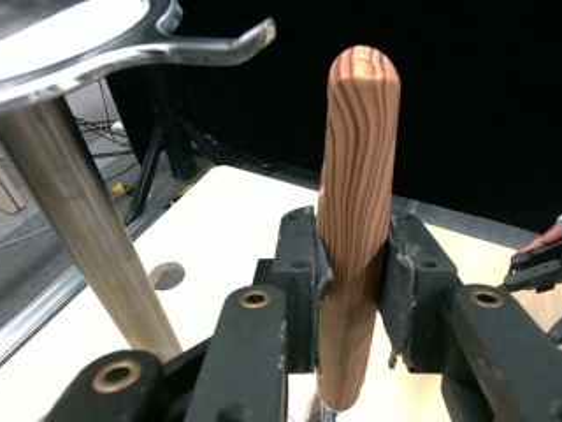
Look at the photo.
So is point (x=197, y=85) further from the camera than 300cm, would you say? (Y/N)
N.
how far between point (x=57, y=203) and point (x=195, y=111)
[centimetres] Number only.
146.2
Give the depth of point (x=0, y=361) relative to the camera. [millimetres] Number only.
1091
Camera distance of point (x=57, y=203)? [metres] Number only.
0.109
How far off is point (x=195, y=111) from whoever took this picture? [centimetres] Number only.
149.7
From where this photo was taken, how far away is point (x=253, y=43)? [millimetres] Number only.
64
